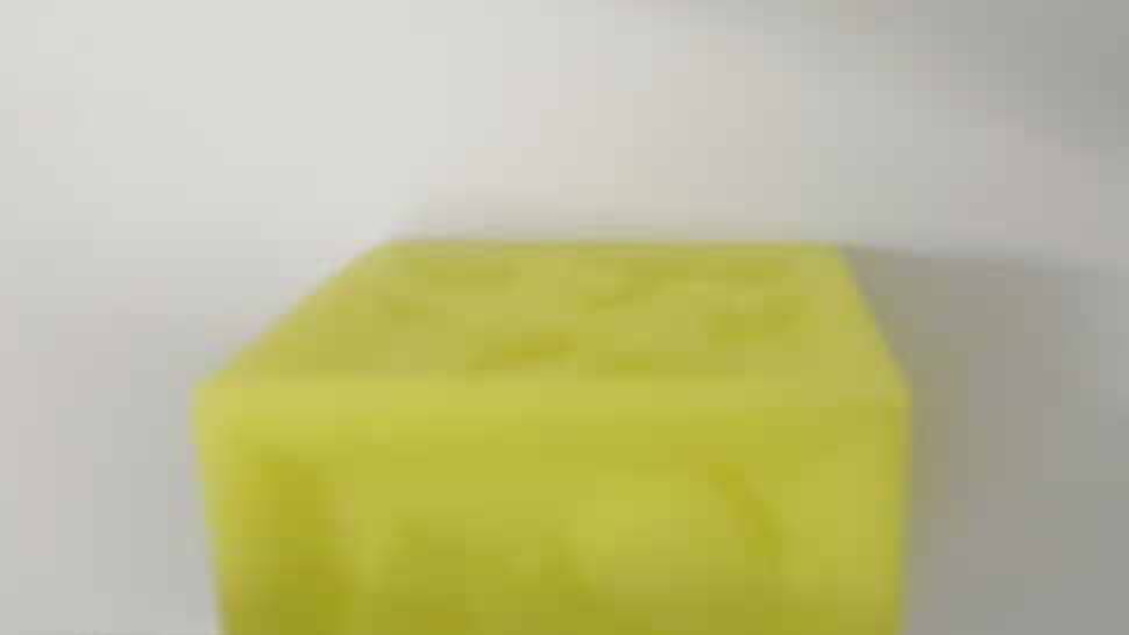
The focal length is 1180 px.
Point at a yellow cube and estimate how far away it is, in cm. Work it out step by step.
Location: (557, 508)
Edges: (222, 586), (899, 586)
Apparent span = 899 - 222 = 677 px
Actual span ≈ 5.4 cm
Depth = focal length · actual span / apparent span = 1180 · 5.4 / 677 = 9.4 cm
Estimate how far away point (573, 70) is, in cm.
13.3
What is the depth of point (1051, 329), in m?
0.140
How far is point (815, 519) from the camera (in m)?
0.093
